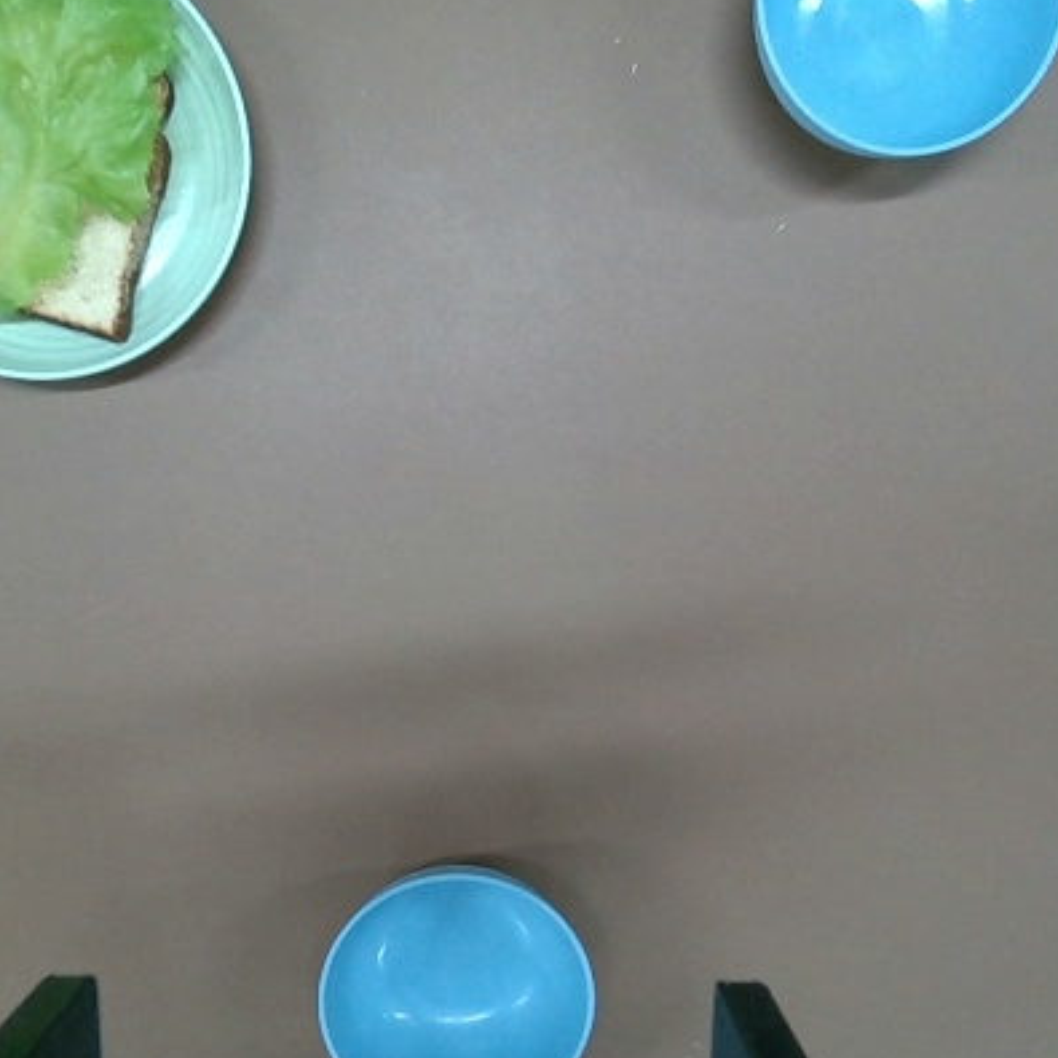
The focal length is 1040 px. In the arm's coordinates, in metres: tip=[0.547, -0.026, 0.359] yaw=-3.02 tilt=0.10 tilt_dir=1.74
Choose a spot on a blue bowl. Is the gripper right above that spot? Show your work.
Blue bowl: pixel (459, 981)
Going straight down, the gripper lands at: (452, 603)
Gap right in the picture ≈ -0.002 m
Gap up in the picture ≈ -0.199 m
Picture right, in the arm's axes = (cos(yaw), sin(yaw)) = (cos(-3.02), sin(-3.02)) = (-0.993, -0.121)
Picture up, in the arm's axes = (-sin(yaw), cos(yaw)) = (0.121, -0.993)
Move = gap right · picture right + gap up · picture up = -0.002 · (-0.993, -0.121) + (-0.199) · (0.121, -0.993) = (-0.022, 0.198) m
New position = tip + move = (0.547, -0.026) + (-0.022, 0.198) = (0.525, 0.172) m
Length of the move = √((-0.022)² + 0.198²) = 0.199 m
Lined up (within 0.02 m)? 0.199 ≥ 0.02, so no
